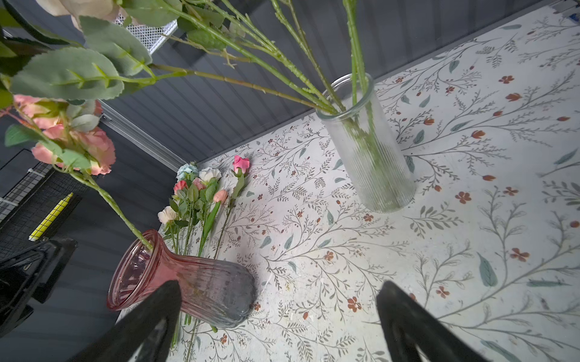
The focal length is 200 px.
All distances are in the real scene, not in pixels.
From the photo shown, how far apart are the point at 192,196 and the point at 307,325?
52.8 cm

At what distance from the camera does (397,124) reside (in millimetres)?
404

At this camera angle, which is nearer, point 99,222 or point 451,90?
point 451,90

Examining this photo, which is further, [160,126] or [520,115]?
[160,126]

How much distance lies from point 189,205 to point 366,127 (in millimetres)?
630

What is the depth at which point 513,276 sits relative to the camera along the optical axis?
220mm

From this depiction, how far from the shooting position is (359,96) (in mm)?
243

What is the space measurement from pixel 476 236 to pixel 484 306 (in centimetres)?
7.4

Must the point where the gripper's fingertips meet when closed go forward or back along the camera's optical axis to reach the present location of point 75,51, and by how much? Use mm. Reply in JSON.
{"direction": "forward", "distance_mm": 29}

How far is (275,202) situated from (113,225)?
0.632 metres

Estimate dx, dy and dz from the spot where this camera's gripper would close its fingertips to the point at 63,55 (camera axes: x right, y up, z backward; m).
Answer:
(-0.129, 0.119, -0.028)

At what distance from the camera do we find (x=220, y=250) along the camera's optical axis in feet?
1.703

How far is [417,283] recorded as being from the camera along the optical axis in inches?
10.35

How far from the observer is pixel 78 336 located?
599mm

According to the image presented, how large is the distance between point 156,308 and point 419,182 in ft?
1.216

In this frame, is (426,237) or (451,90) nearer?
(426,237)

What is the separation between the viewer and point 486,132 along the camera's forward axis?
0.306 metres

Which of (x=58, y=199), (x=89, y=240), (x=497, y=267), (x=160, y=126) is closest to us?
(x=497, y=267)

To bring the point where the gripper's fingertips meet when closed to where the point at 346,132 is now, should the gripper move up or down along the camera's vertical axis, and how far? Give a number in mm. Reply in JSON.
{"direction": "up", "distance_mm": 97}

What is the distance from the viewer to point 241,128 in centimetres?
75.2

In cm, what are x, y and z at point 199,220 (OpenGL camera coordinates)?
(-25.5, -13.4, -65.1)

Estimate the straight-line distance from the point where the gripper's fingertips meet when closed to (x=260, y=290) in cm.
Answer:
33.7

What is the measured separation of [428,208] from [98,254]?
0.923 m

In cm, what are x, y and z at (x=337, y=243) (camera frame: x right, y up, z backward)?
(10.1, -10.9, -35.1)

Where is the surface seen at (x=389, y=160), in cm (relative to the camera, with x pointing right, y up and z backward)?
(14.3, 1.9, -26.2)

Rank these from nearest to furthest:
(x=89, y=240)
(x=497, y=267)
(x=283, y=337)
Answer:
(x=497, y=267), (x=283, y=337), (x=89, y=240)

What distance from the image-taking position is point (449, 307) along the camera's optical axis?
235 mm
